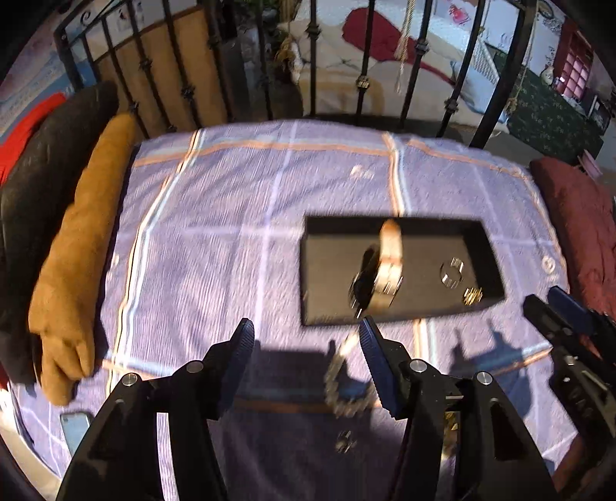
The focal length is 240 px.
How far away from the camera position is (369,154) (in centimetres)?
30.3

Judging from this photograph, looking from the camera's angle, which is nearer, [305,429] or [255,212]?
[305,429]

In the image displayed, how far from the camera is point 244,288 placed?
213 millimetres

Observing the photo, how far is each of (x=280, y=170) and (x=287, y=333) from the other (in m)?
0.198

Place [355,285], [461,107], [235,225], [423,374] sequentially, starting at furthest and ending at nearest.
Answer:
[461,107]
[235,225]
[355,285]
[423,374]

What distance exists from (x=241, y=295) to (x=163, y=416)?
142 millimetres

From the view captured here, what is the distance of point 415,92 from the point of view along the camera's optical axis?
2.509ft

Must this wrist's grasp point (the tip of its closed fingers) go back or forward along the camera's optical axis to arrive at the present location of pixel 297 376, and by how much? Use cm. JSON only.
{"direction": "forward", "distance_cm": 4.9}

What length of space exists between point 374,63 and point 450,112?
818 mm

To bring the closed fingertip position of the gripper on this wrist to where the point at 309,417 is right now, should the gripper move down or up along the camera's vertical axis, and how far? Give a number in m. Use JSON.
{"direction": "down", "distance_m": 0.093}

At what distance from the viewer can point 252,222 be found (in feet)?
0.810

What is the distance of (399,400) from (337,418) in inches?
5.00

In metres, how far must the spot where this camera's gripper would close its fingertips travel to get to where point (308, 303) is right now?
0.079

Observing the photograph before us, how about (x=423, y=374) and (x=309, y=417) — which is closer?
(x=423, y=374)

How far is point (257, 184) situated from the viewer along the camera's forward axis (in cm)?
27.3

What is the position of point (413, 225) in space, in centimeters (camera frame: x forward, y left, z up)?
(22.3, -10.8, 3.4)

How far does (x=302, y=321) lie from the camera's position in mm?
203

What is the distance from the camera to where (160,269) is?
22.0 centimetres

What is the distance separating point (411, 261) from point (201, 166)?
29.8 cm

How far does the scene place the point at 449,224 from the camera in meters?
0.219

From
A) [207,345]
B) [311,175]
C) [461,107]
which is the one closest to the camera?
[207,345]

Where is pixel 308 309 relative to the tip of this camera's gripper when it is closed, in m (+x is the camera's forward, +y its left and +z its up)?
(0.076, 0.000, -0.010)

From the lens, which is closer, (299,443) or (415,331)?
(299,443)

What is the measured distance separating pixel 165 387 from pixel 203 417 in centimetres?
2.7

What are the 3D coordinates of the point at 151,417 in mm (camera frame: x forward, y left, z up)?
(53, 53, -53)

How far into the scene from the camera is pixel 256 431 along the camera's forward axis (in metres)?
0.150

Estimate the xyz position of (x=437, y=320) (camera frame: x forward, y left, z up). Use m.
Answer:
(0.204, -0.129, -0.061)
